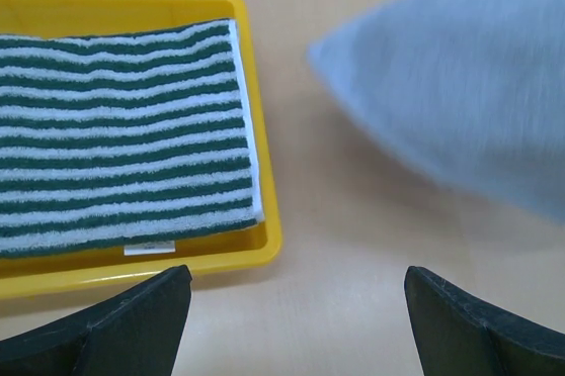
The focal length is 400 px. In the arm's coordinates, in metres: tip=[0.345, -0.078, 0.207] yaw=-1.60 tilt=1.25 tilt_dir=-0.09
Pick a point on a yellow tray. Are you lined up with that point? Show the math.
Yellow tray: at (45, 12)
Spot straight below the gripper: (264, 329)
Error right in the picture ~ -0.191 m
Error up in the picture ~ 0.242 m
Picture right, in the arm's axes = (cos(yaw), sin(yaw)) = (cos(-1.60), sin(-1.60)) = (-0.029, -1.000)
Picture up, in the arm's axes = (-sin(yaw), cos(yaw)) = (1.000, -0.029)
Move = error right * picture right + error up * picture up = -0.191 * (-0.029, -1.000) + 0.242 * (1.000, -0.029) = (0.248, 0.184) m
Goal = tip + move = (0.345, -0.078) + (0.248, 0.184) = (0.593, 0.106) m
Distance to move = sqrt(0.248**2 + 0.184**2) = 0.309 m
Lined up (within 0.02 m)? 0.309 >= 0.02, so no
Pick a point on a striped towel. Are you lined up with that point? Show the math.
Striped towel: at (119, 134)
Spot straight below the gripper: (264, 329)
Error right in the picture ~ -0.115 m
Error up in the picture ~ 0.130 m
Picture right, in the arm's axes = (cos(yaw), sin(yaw)) = (cos(-1.60), sin(-1.60)) = (-0.029, -1.000)
Picture up, in the arm's axes = (-sin(yaw), cos(yaw)) = (1.000, -0.029)
Move = error right * picture right + error up * picture up = -0.115 * (-0.029, -1.000) + 0.130 * (1.000, -0.029) = (0.133, 0.111) m
Goal = tip + move = (0.345, -0.078) + (0.133, 0.111) = (0.478, 0.033) m
Distance to move = sqrt(0.133**2 + 0.111**2) = 0.173 m
Lined up (within 0.02 m)? 0.173 >= 0.02, so no
